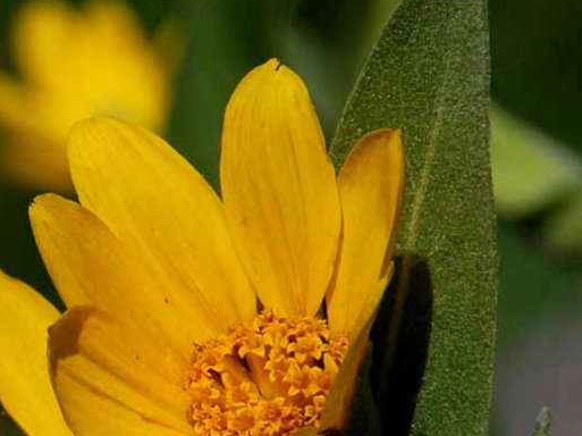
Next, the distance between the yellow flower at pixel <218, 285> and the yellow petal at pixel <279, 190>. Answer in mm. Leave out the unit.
12

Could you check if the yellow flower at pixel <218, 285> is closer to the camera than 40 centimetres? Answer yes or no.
yes

